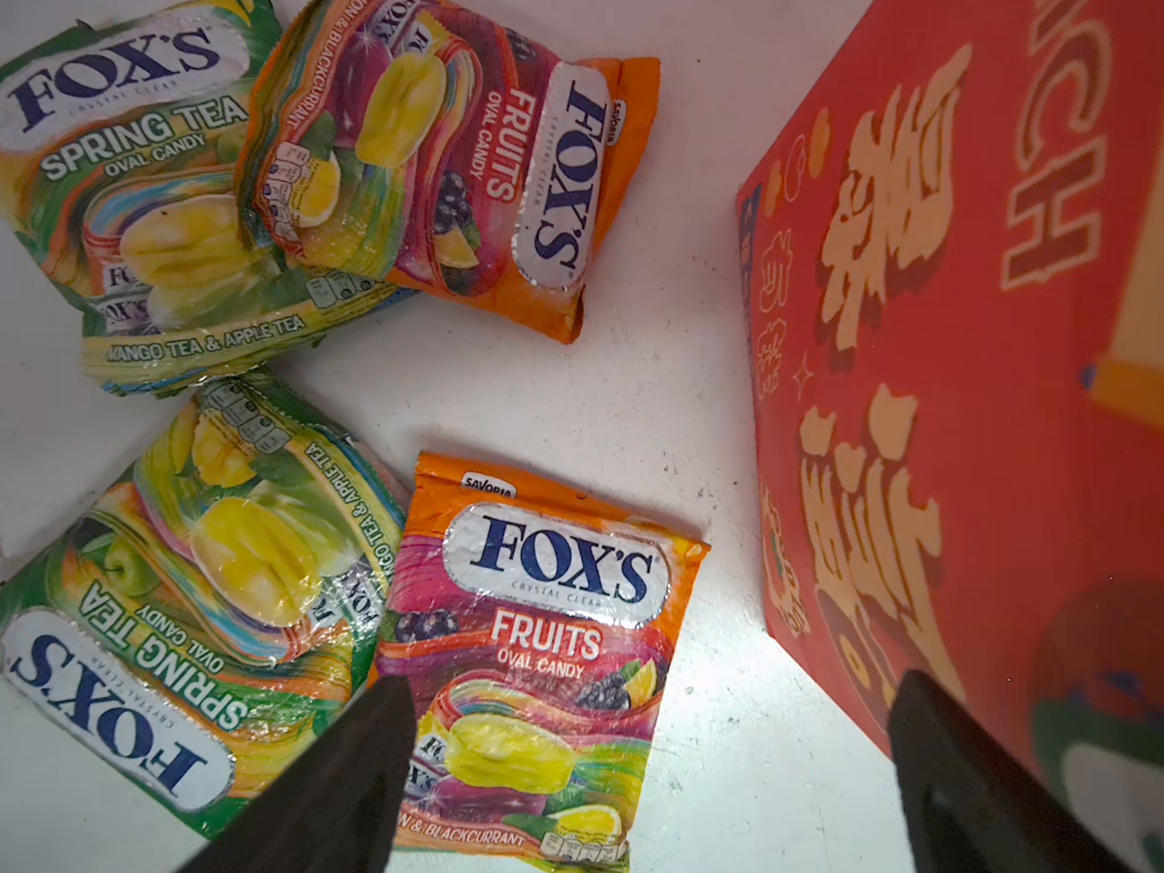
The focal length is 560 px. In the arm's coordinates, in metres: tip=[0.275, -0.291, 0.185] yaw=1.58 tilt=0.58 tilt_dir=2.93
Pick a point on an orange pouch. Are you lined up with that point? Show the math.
Orange pouch: pixel (545, 663)
Where the gripper would land: (585, 558)
Gap right in the image: about -0.016 m
Gap up in the image: about -0.038 m
Image right, in the arm's axes = (cos(yaw), sin(yaw)) = (cos(1.58), sin(1.58)) = (-0.009, 1.000)
Image up, in the arm's axes = (-sin(yaw), cos(yaw)) = (-1.000, -0.009)
Move = gap right * image right + gap up * image up = -0.016 * (-0.009, 1.000) + (-0.038) * (-1.000, -0.009) = (0.038, -0.016) m
Target = tip + move = (0.275, -0.291) + (0.038, -0.016) = (0.313, -0.307) m
Distance to move = sqrt(0.038^2 + (-0.016)^2) = 0.041 m
Lined up (within 0.02 m)? 0.041 >= 0.02, so no
